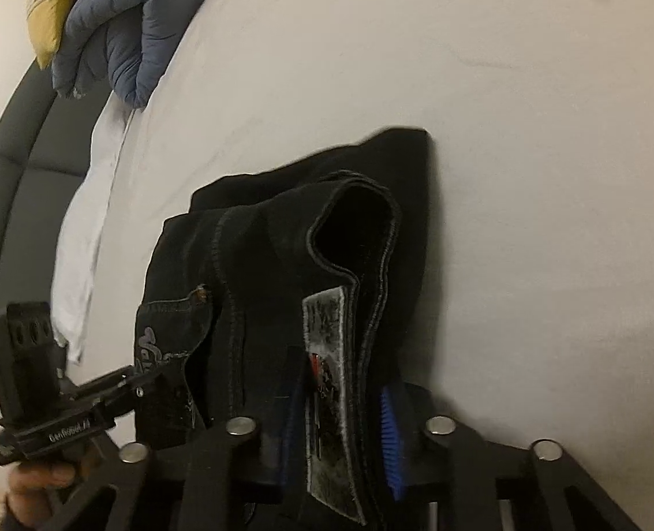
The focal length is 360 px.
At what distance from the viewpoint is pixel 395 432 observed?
0.08m

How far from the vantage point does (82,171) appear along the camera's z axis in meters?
1.50

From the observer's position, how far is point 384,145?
0.14m

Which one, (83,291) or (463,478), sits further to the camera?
(83,291)

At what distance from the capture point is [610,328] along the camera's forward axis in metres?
0.08

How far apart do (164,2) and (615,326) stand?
3.596 ft

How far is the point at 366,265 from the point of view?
119 mm

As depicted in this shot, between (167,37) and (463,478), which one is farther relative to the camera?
(167,37)

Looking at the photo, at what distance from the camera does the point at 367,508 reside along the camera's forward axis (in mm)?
96

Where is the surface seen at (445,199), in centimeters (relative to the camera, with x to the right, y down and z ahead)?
(4.7, -2.6, 13.5)

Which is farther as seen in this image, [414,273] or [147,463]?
[414,273]

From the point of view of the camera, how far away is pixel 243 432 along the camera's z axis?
7.6 cm

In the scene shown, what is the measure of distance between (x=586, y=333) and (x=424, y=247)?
6.7 centimetres

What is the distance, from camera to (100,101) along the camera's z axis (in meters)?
1.56

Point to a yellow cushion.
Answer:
[49, 4]

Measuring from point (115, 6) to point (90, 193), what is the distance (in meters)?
0.75

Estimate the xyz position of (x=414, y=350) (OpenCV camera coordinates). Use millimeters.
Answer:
(34, 33, 133)

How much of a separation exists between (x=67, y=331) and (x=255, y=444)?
4.291 feet

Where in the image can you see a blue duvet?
(141, 10)
